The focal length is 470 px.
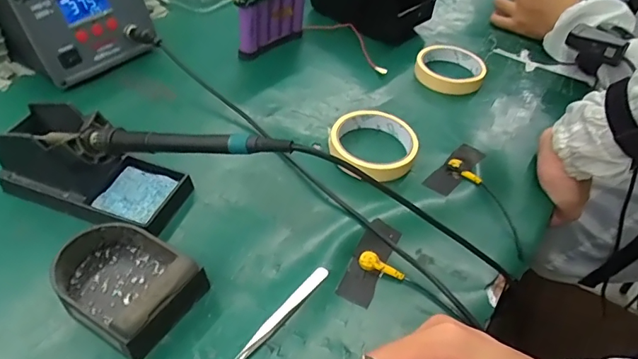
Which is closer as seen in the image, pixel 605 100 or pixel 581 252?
pixel 605 100

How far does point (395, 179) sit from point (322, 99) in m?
0.14

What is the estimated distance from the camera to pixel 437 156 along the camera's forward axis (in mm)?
510

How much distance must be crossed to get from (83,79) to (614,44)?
0.64 meters

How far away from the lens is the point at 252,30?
581 mm

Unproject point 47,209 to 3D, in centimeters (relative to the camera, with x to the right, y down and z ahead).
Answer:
(-23.5, 2.7, 42.7)

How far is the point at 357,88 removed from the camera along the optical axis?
571 mm

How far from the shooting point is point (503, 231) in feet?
1.42

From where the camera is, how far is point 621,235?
0.76 meters

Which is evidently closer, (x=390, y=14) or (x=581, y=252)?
(x=390, y=14)

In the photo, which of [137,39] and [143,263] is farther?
[137,39]

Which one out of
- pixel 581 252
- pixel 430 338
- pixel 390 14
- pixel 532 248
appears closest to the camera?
pixel 430 338

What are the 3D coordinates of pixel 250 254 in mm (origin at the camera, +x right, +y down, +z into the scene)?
(-58, 64, 403)

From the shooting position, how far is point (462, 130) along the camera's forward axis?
1.768 feet

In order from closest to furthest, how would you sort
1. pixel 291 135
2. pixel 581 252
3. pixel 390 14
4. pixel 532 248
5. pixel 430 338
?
1. pixel 430 338
2. pixel 532 248
3. pixel 291 135
4. pixel 390 14
5. pixel 581 252

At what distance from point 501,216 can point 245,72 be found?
33.7 cm

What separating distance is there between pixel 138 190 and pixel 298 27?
337mm

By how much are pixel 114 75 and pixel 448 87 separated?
40.2cm

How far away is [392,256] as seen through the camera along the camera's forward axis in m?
0.40

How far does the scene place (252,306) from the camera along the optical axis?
370 millimetres

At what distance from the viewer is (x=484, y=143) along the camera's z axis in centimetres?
52.6

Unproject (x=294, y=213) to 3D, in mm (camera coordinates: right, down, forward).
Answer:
(-22, 32, 439)

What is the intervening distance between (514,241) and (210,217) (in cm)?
27.9
